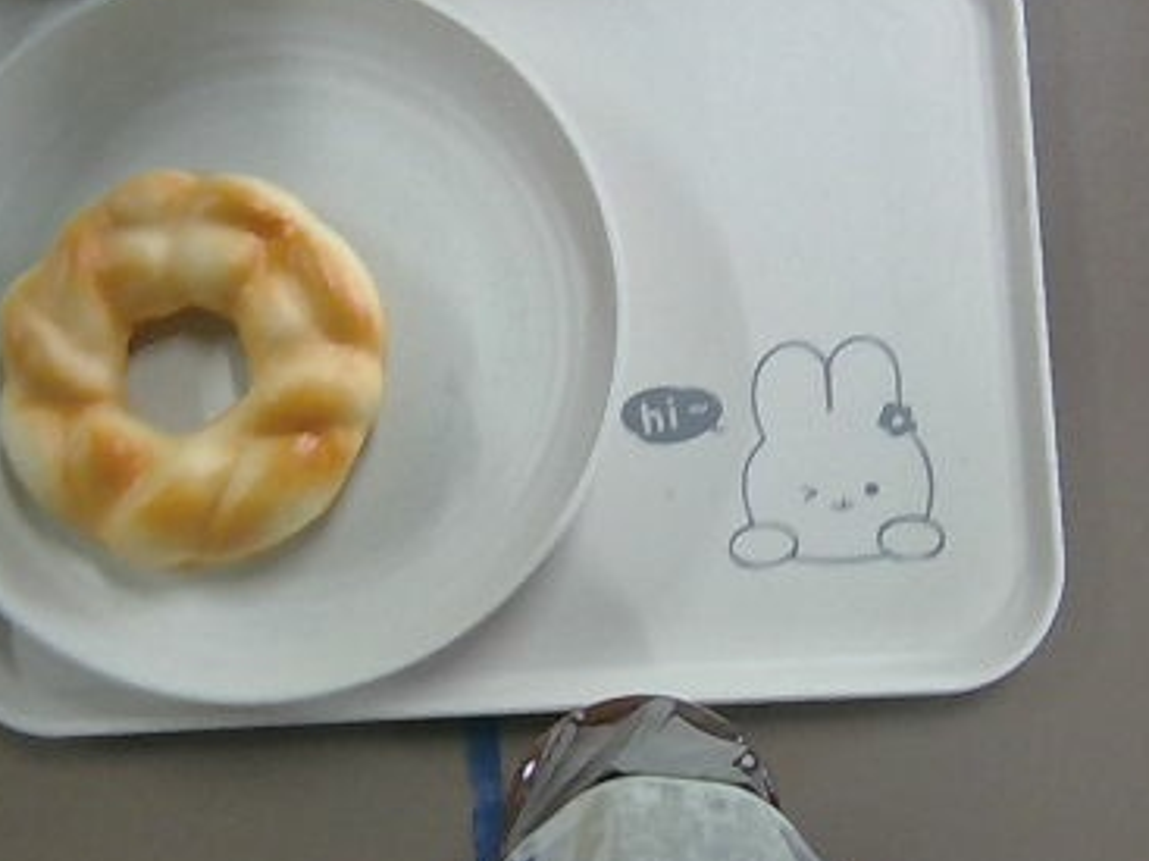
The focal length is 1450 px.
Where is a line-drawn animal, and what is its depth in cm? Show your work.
Location: (828, 458)
Edge pixels: (828, 353), (838, 563)
Size in the image = √((838 − 828)² + (563 − 353)²) = 210 px
True size ≈ 6.0 cm
Depth = focal length × true size ÷ size in the image = 1450 × 6.0 ÷ 210 = 41.4 cm
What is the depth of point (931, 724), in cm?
40.5
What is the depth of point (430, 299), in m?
0.408
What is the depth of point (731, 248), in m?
0.415
